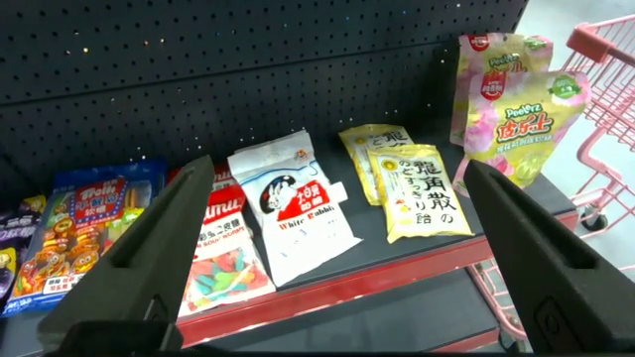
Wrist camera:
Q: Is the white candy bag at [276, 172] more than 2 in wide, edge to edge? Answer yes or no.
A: yes
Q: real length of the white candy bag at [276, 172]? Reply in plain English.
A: It measures roughly 8.4 in.
